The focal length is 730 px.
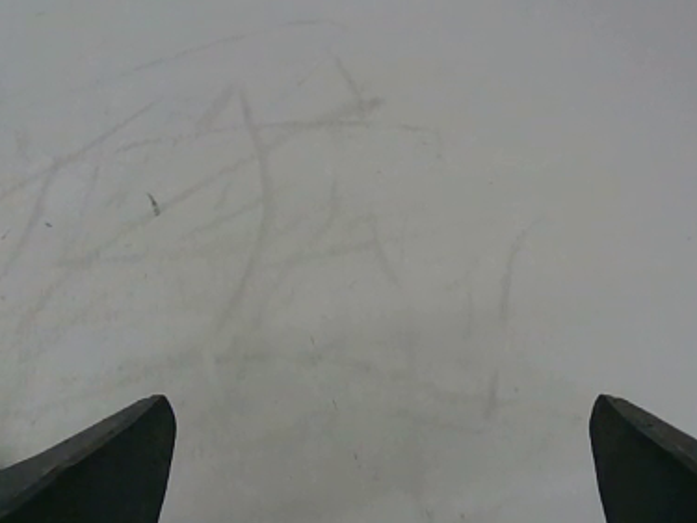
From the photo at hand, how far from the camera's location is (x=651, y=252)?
0.981 feet

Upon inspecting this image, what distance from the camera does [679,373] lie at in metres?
0.267

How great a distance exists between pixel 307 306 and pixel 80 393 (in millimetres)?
93

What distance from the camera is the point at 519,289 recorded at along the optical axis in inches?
11.53

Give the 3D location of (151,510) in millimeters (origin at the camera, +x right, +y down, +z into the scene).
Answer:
(-38, 48, 138)

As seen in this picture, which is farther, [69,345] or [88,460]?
[69,345]

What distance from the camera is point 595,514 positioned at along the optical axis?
0.782 feet

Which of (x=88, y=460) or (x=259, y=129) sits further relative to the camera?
(x=259, y=129)

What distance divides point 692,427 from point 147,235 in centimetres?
23.4

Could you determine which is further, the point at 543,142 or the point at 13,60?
the point at 13,60

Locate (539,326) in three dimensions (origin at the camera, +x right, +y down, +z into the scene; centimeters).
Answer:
(7.6, 2.6, 28.3)

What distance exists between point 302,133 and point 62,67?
13.5cm

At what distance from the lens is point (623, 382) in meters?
0.266

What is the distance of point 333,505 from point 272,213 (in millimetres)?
133

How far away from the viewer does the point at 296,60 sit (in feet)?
1.249

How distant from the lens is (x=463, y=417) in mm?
262

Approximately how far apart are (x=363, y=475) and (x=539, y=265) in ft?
0.377

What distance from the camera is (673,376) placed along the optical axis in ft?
0.873

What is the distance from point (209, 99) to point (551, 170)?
168 mm

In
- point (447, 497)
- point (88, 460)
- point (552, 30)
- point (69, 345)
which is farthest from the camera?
point (552, 30)

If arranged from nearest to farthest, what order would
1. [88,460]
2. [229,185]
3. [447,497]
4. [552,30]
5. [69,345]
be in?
1. [88,460]
2. [447,497]
3. [69,345]
4. [229,185]
5. [552,30]

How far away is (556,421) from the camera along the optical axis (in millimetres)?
259

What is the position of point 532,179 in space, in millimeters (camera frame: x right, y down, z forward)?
(83, -36, 326)
